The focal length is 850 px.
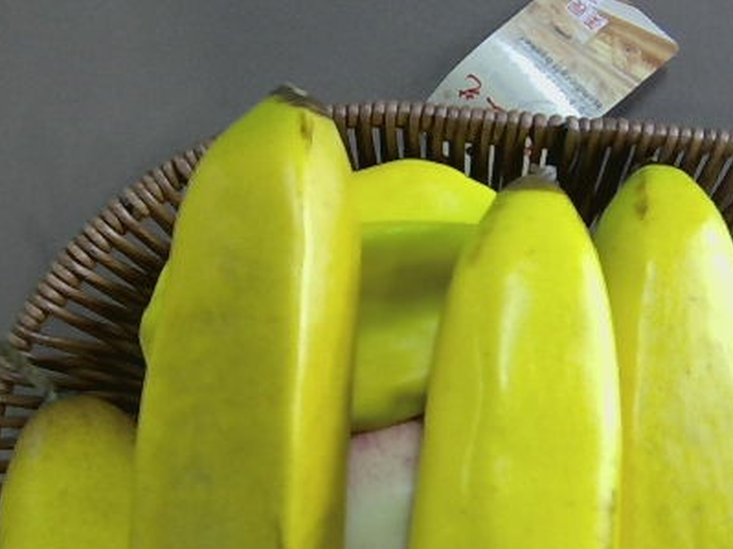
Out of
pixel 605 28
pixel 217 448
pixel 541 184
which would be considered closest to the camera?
pixel 217 448

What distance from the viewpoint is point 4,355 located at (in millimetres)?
219

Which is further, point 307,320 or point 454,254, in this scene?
point 454,254

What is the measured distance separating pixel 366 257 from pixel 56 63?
0.477ft

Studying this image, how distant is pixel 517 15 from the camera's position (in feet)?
0.88

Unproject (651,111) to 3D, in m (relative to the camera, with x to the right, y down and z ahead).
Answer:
(0.088, -0.050, 0.267)

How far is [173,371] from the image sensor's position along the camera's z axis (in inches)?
6.42

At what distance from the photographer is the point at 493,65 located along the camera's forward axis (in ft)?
0.86

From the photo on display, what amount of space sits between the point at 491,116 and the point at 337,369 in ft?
0.30

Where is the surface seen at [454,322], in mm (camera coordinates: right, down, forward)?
(18, 10, 170)

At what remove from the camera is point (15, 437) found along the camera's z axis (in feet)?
0.77

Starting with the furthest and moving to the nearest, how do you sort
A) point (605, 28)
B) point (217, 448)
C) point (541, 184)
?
point (605, 28) → point (541, 184) → point (217, 448)

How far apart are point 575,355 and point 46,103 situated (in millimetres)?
197

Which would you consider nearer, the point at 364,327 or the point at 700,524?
the point at 700,524

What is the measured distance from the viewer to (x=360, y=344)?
0.653ft

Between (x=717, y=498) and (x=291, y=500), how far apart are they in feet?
0.29

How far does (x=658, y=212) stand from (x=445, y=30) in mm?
105

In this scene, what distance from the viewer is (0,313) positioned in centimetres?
27.5

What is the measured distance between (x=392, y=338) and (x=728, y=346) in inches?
2.92

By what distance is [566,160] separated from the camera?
0.23 metres

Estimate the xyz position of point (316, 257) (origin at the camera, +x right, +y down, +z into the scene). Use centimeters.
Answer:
(-0.9, -0.3, 16.3)

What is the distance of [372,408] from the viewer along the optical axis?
0.650 ft

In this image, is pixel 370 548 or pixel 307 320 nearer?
pixel 307 320
